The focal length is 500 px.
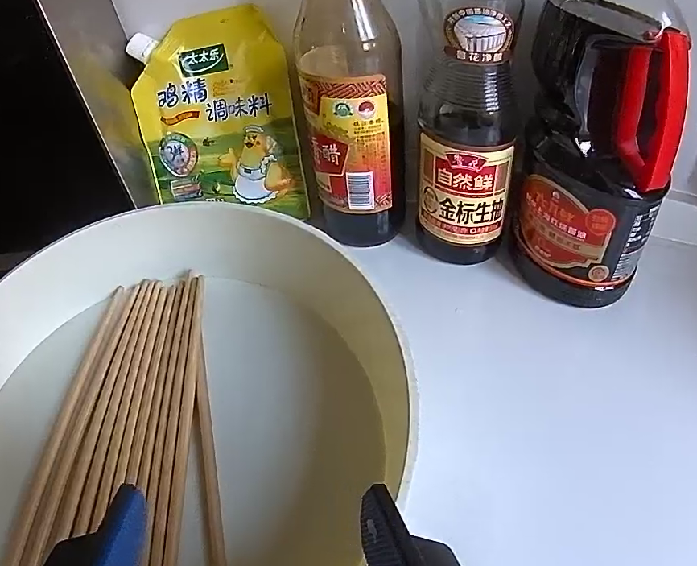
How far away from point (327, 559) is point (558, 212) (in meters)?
0.235

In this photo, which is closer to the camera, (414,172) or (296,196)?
(414,172)

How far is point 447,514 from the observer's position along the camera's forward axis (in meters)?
0.235

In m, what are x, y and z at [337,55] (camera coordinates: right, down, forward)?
(-0.001, -0.134, 0.271)

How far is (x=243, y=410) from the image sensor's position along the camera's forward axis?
256mm

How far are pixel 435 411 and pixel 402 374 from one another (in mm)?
83

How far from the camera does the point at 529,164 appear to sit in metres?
0.297

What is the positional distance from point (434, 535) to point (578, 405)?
122 mm

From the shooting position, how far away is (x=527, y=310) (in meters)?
0.327

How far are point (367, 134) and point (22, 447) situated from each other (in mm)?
289

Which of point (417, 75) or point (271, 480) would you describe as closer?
point (271, 480)

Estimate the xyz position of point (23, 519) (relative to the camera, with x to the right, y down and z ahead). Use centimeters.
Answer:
(-17.7, 12.6, 20.6)

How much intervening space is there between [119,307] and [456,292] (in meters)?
0.232

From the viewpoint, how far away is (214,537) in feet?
0.675

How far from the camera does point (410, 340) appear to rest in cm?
31.3

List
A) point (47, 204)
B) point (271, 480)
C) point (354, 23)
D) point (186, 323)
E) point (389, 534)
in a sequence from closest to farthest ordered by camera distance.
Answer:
1. point (389, 534)
2. point (271, 480)
3. point (354, 23)
4. point (186, 323)
5. point (47, 204)

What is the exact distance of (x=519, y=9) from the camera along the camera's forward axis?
231mm

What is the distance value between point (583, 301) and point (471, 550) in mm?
186

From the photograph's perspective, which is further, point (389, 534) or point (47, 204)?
point (47, 204)

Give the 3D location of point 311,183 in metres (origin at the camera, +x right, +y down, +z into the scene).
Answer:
(-0.027, -0.080, 0.389)

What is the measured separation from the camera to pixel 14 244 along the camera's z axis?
1.282ft

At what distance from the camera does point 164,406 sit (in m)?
0.255

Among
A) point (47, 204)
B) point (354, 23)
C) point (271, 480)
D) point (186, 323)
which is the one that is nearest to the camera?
point (271, 480)
